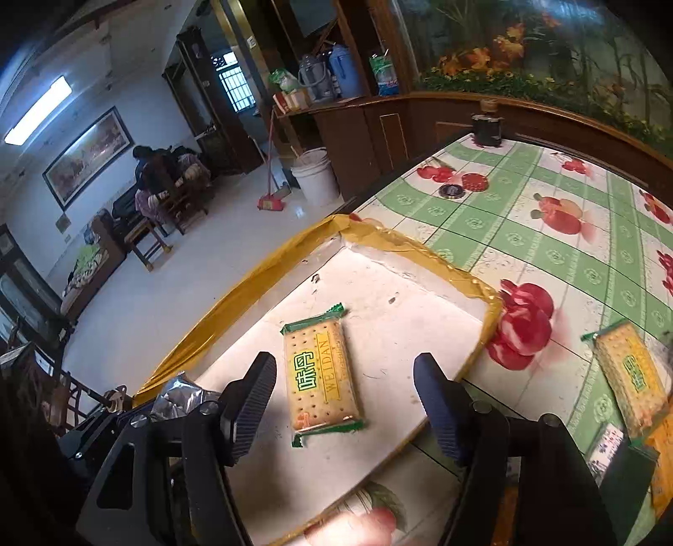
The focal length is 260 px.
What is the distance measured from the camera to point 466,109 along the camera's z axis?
34.13 inches

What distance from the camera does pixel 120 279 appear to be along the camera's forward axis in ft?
8.527

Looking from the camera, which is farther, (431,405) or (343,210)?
(343,210)

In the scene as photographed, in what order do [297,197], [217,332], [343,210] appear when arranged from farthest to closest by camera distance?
[297,197]
[343,210]
[217,332]

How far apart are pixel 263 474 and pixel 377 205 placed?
0.317 metres

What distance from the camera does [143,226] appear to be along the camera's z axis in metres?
2.287

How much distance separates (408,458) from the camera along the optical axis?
0.141 meters

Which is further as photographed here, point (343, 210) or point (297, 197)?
point (297, 197)

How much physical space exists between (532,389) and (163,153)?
328.1 cm

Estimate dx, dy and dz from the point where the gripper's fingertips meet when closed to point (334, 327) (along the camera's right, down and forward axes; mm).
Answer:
(-8, -6, 75)

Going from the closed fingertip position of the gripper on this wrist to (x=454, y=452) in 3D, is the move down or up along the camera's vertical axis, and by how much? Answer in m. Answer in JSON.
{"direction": "down", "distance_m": 0.017}

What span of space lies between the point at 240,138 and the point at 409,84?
2.845 meters

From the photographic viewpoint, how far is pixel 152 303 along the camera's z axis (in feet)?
6.015

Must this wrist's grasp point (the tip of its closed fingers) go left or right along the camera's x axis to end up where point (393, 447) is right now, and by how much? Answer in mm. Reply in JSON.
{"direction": "right", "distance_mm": 32}

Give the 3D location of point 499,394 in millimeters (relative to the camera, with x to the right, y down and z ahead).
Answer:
(109, 74, 147)

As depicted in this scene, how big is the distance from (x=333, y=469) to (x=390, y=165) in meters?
1.495

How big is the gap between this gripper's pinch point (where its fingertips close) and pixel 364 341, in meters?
0.081

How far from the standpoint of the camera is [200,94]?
2.331 m

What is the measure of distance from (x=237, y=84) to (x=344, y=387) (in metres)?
5.227

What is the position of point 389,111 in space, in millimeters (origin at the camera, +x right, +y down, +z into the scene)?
(241, -924, 1100)

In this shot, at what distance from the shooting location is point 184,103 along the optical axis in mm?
2928

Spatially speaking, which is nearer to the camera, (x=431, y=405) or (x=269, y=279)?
(x=431, y=405)

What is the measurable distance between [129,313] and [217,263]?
119.8cm

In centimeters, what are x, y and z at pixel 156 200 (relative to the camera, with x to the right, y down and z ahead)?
(-207.0, -98.4, 220.6)

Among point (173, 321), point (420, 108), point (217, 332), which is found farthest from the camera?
point (173, 321)

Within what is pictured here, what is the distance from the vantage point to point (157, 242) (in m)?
2.569

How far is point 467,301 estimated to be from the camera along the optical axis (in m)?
0.186
